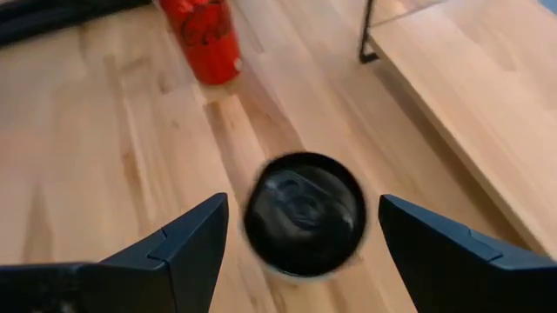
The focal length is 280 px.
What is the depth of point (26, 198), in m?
0.30
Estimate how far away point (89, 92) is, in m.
0.36
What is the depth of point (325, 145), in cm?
30.8
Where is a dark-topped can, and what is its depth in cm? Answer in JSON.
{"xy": [304, 213], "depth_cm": 11.8}
